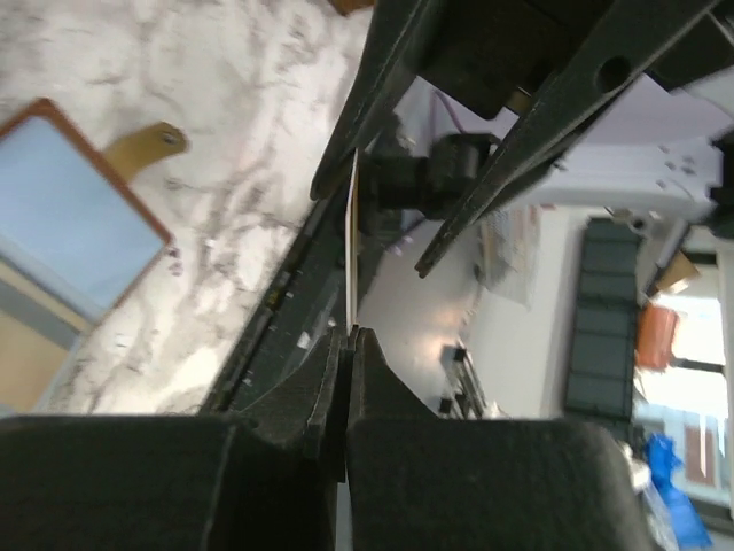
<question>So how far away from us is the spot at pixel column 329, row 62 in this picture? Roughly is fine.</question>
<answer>~45 centimetres</answer>
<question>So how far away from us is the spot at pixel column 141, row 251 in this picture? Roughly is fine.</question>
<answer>~27 centimetres</answer>
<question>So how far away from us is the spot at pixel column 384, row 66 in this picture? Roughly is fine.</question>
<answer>~14 centimetres</answer>
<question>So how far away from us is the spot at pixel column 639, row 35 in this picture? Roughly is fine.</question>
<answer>~12 centimetres</answer>
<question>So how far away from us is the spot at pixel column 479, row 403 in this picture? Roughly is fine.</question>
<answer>~103 centimetres</answer>
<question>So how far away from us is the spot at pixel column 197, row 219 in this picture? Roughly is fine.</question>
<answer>~32 centimetres</answer>
